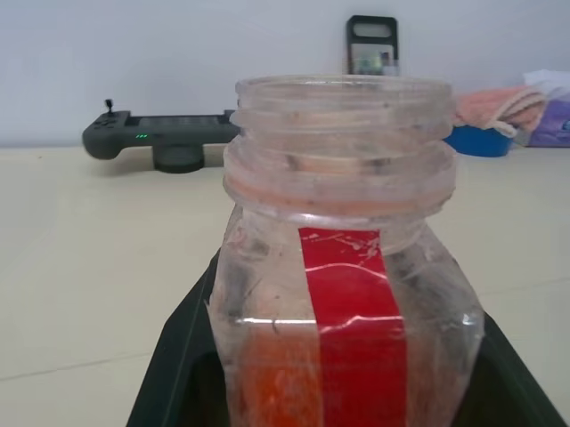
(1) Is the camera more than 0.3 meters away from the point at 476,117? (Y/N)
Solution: Y
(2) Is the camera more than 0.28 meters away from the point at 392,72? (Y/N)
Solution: Y
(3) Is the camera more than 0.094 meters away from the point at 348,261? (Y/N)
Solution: N
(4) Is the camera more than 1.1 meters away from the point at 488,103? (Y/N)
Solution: N
